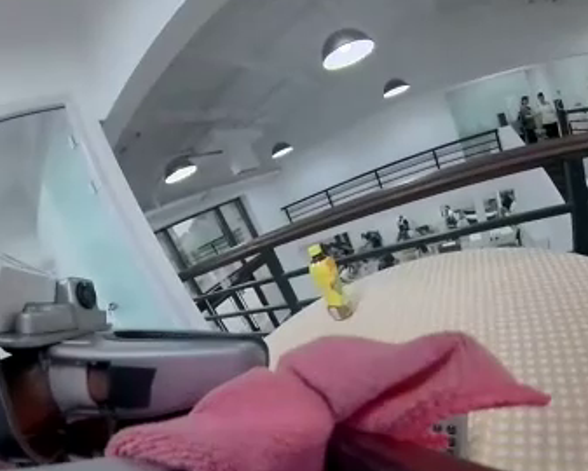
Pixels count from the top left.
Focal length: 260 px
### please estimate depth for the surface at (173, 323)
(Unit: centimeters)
Around 207.4 cm.

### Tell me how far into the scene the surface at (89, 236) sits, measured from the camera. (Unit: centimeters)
About 214.2 cm from the camera.

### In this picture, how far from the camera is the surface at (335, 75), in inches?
It's about 266.9 in away.

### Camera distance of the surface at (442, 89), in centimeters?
Looks like 674.6 cm.

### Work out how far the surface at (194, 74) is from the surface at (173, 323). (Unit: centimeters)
That's roughly 508.5 cm.

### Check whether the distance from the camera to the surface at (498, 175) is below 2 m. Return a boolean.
True

